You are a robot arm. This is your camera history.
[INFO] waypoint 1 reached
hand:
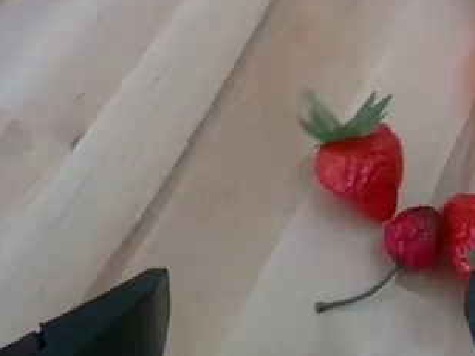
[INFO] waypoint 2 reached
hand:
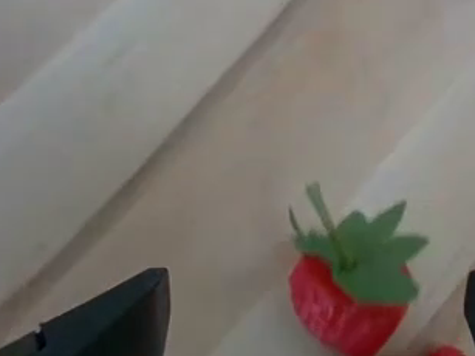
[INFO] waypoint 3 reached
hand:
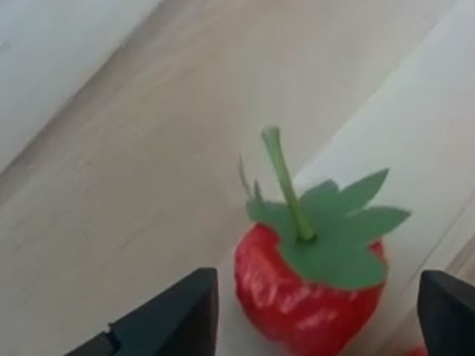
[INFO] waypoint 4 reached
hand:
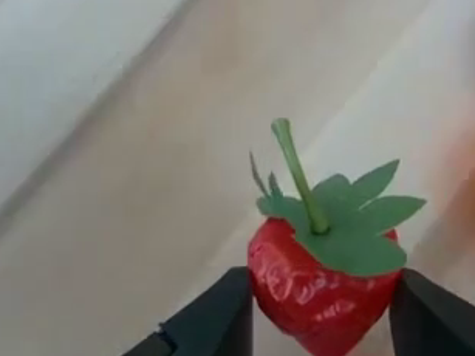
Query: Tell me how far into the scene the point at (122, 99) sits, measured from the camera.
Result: 143 mm
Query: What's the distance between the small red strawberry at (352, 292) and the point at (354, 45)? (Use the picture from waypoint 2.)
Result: 77 mm
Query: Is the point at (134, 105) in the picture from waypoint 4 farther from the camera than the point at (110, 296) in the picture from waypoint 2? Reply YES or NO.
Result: YES
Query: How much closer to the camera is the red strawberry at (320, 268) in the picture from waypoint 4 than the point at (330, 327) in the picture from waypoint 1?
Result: 76 mm
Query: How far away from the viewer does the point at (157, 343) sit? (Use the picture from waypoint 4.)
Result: 71 mm
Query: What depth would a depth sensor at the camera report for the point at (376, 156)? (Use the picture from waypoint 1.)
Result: 169 mm
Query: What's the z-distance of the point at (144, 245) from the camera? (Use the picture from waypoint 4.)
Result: 138 mm
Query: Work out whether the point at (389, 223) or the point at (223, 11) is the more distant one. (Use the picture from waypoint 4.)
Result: the point at (223, 11)
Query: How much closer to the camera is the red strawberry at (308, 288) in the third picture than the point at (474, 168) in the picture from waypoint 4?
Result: 53 mm
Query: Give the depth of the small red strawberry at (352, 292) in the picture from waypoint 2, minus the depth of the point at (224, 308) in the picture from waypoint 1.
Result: -54 mm
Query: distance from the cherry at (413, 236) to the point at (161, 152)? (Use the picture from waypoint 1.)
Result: 100 mm
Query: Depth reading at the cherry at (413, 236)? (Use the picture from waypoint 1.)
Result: 166 mm
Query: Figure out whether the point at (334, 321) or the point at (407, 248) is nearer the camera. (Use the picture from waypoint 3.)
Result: the point at (334, 321)
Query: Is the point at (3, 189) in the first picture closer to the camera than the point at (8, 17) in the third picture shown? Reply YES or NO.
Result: NO
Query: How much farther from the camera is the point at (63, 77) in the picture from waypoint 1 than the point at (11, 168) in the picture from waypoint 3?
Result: 99 mm
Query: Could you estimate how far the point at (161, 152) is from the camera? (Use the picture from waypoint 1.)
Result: 201 mm
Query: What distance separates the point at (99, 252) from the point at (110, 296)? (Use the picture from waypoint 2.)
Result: 51 mm
